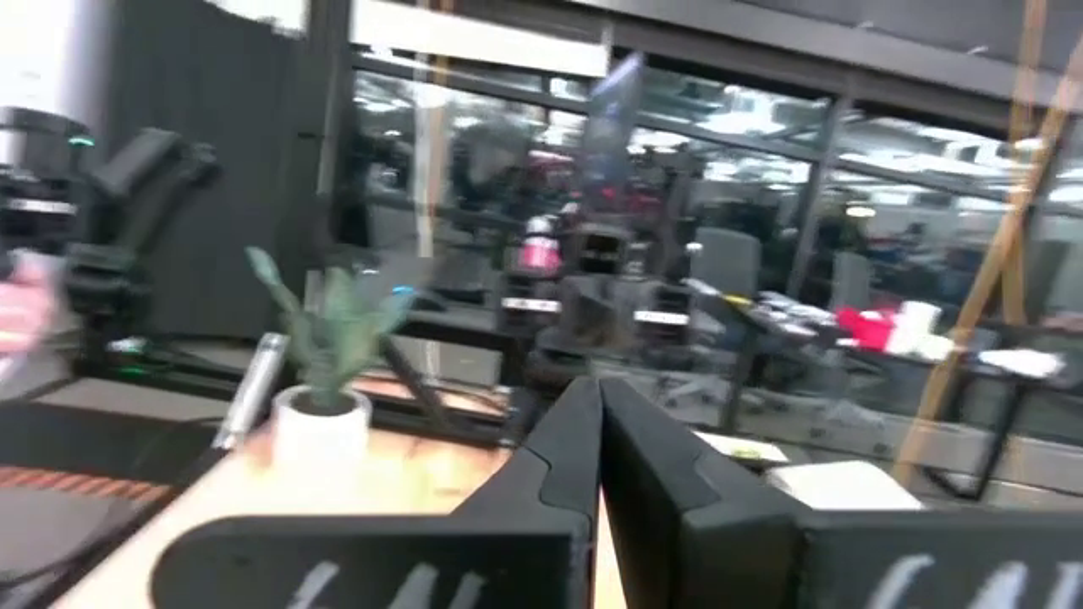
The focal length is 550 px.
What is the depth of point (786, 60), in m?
3.406
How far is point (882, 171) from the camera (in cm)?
361.5
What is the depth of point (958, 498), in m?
2.918
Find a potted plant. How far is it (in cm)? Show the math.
Position in the image: (322, 408)
Edge pixels: (286, 461), (331, 270)
Apparent size = √((331 - 286)² + (461 - 270)²) = 196 px
Actual size ≈ 21.8 cm
Depth = focal length × actual size / apparent size = 550 × 21.8 / 196 = 61.2 cm
